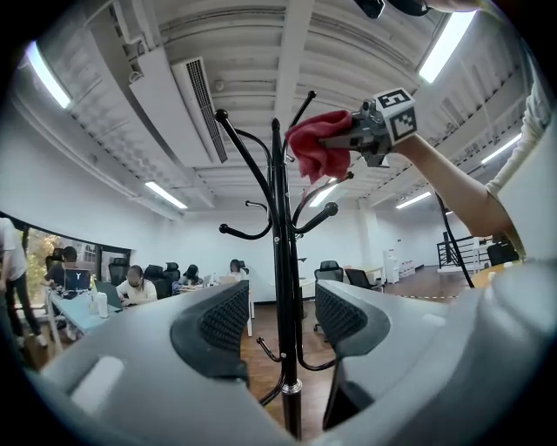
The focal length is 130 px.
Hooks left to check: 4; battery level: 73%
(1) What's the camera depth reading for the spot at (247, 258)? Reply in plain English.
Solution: The spot at (247, 258) is at a depth of 10.5 ft.
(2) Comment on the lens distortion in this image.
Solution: The view is strongly curved by a wide-angle lens, with dark corners around the edges.
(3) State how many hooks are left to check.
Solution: There are 4 hooks left to check.
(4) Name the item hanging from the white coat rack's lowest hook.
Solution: The coat rack is black, and its lowest hooks look empty.
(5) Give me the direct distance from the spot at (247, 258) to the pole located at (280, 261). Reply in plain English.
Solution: Straight-line distance, the spot at (247, 258) to the pole located at (280, 261): 10.5 ft.
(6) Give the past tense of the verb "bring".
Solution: The past tense of "bring" is "brought".
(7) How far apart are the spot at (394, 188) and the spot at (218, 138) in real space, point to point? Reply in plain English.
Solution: The segment joining the spot at (394, 188) and the spot at (218, 138) has a length of 13.4 ft.
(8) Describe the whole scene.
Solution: A black coat rack stands in the middle of a bright, white office with a wood-toned floor. On the right, an arm reaches in with a gripper device that holds a red cloth near the rack's upper hooks. People work at desks on the left, and there are office chairs in the background.
